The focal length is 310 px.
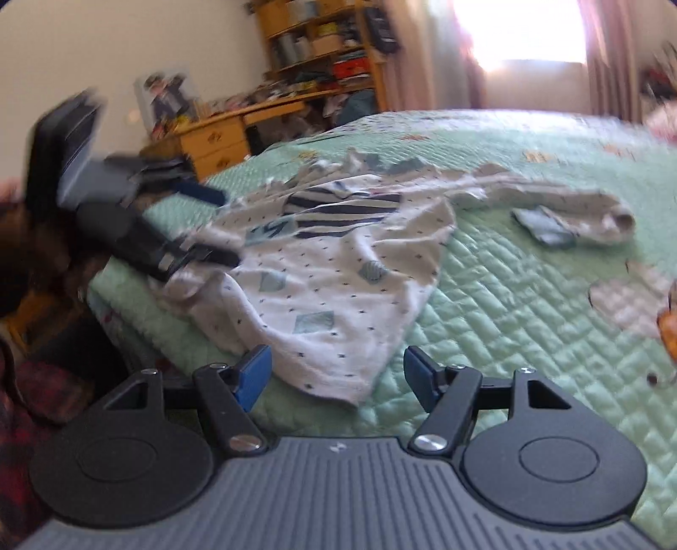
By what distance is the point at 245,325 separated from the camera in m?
0.188

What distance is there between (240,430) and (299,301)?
0.192 meters

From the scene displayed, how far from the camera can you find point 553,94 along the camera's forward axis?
1.670 meters

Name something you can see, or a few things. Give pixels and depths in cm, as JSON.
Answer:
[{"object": "small folded pale blue cloth", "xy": [543, 229], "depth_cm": 26.2}]

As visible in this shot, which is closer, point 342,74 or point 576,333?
point 576,333

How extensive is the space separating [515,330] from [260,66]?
288.1 centimetres

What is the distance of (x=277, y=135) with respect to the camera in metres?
2.271

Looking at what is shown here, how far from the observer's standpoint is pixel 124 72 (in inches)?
51.95

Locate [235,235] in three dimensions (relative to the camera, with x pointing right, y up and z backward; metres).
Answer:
(-0.139, 0.053, -0.405)

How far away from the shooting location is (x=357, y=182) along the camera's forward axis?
0.474 meters

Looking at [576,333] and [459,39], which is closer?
[576,333]

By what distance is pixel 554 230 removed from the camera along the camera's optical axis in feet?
0.834

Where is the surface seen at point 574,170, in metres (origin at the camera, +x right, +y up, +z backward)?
(0.417, 0.185, -0.424)

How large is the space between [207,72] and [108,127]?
0.883 metres

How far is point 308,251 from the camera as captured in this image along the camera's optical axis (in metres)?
0.323

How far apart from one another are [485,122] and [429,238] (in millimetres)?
999

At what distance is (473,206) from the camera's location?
0.347 meters

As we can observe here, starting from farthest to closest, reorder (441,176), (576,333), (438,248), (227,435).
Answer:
1. (441,176)
2. (438,248)
3. (576,333)
4. (227,435)
